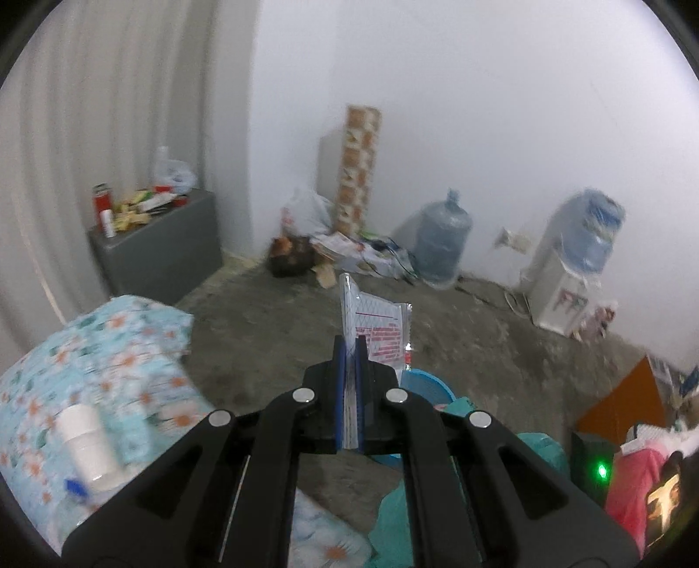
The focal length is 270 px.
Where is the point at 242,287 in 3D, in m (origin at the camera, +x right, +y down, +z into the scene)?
(-0.511, 0.038, 1.174)

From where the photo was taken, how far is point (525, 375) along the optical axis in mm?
900

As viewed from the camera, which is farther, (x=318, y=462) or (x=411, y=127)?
(x=411, y=127)

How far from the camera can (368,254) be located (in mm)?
1328

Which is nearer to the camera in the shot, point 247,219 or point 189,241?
point 189,241

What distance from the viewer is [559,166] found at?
0.936 meters

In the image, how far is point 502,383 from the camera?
86.9cm

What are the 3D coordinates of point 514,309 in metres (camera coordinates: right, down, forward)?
(0.874, 0.164, 1.247)

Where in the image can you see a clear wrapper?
(376, 328)

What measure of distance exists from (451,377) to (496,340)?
33.4cm

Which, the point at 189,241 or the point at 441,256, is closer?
the point at 189,241

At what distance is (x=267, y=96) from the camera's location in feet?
3.055

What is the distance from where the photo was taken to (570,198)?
3.229 ft

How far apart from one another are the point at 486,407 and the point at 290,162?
4.650 ft

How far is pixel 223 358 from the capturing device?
0.856 m

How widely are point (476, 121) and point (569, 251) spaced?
2.522 feet

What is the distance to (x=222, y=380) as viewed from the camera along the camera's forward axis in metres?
0.786

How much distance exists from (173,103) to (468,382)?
1.768m
